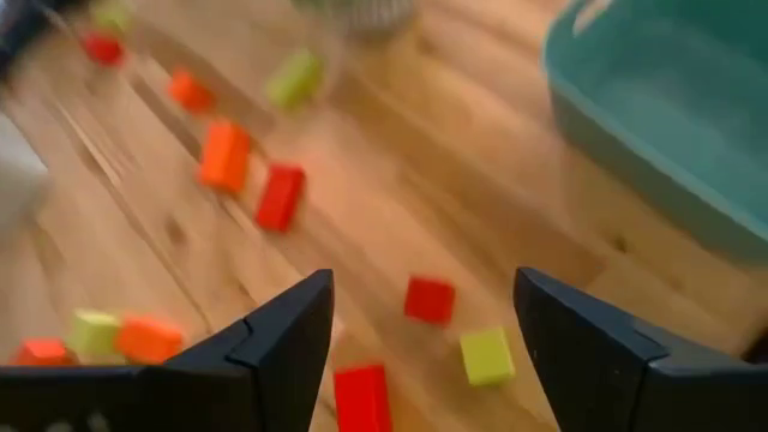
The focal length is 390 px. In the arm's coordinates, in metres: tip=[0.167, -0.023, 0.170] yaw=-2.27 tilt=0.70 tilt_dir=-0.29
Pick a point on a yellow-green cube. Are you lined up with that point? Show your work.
Yellow-green cube: pixel (486, 355)
Spot straight below the gripper: (489, 308)
Error right in the picture ≈ -0.001 m
Error up in the picture ≈ -0.030 m
Picture right, in the arm's axes = (cos(yaw), sin(yaw)) = (cos(-2.27), sin(-2.27)) = (-0.644, -0.765)
Picture up, in the arm's axes = (-sin(yaw), cos(yaw)) = (0.765, -0.644)
Move = error right × picture right + error up × picture up = -0.001 × (-0.644, -0.765) + (-0.030) × (0.765, -0.644) = (-0.022, 0.020) m
Target = tip + move = (0.167, -0.023) + (-0.022, 0.020) = (0.145, -0.003) m
Distance to move = √((-0.022)² + 0.020²) = 0.030 m
Lined up (within 0.02 m)? 0.030 ≥ 0.02, so no
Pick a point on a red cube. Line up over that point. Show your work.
Red cube: pixel (429, 301)
Spot straight below the gripper: (489, 308)
Error right in the picture ≈ -0.037 m
Error up in the picture ≈ 0.004 m
Picture right, in the arm's axes = (cos(yaw), sin(yaw)) = (cos(-2.27), sin(-2.27)) = (-0.644, -0.765)
Picture up, in the arm's axes = (-sin(yaw), cos(yaw)) = (0.765, -0.644)
Move = error right × picture right + error up × picture up = -0.037 × (-0.644, -0.765) + 0.004 × (0.765, -0.644) = (0.027, 0.026) m
Target = tip + move = (0.167, -0.023) + (0.027, 0.026) = (0.194, 0.003) m
Distance to move = √(0.027² + 0.026²) = 0.037 m
Already lined up (within 0.02 m)? 0.037 ≥ 0.02, so no
